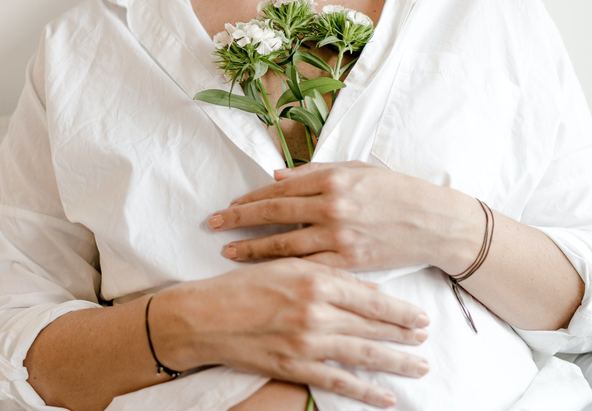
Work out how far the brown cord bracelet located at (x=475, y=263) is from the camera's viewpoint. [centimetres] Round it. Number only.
41
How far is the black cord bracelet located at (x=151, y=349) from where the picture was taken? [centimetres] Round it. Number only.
39
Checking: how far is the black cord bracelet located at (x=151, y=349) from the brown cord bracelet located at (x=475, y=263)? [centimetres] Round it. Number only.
22
